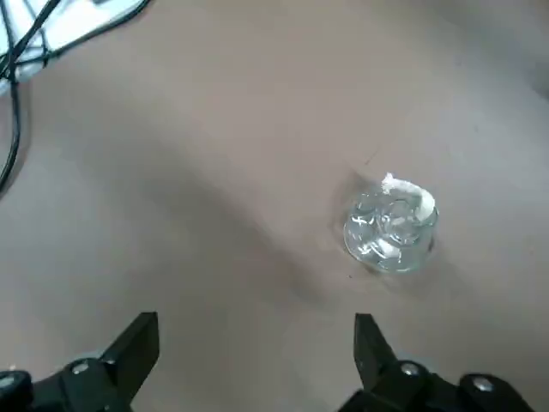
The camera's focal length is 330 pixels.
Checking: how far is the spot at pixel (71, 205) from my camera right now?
approx. 28.9 centimetres
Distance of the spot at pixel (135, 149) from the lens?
approx. 31.1 centimetres
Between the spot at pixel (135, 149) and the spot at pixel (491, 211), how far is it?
approx. 37.2 centimetres
